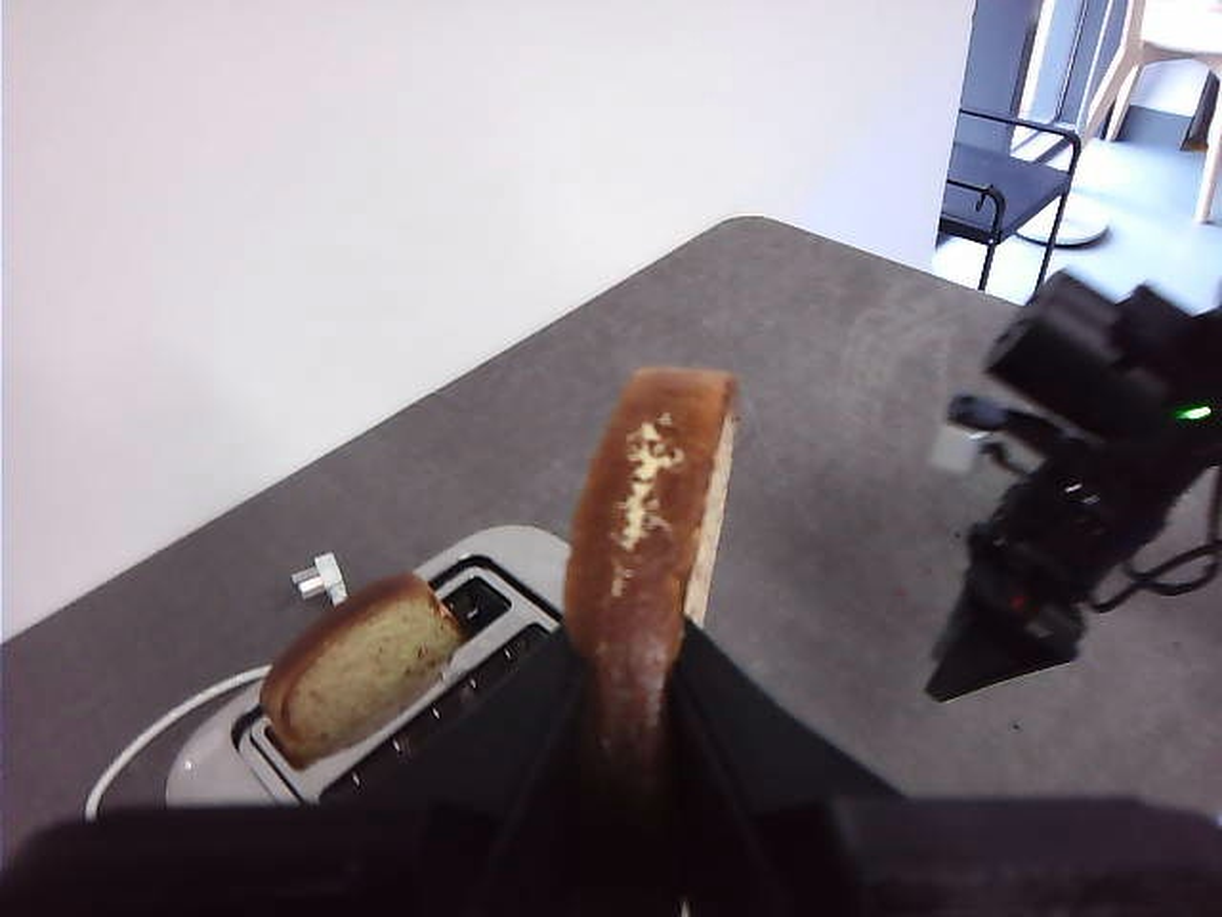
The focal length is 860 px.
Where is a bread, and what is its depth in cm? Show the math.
Position in the image: (371, 658)
Opposite edges: (319, 622), (392, 716)
Size in pixels = sqrt((392 - 319)^2 + (716 - 622)^2) = 119 px
Real size: about 6.4 cm
Depth = focal length * real size / size in pixels = 860 * 6.4 / 119 = 46.3 cm
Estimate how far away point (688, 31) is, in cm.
101.2
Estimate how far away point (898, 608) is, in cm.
71.2
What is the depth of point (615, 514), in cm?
10.5
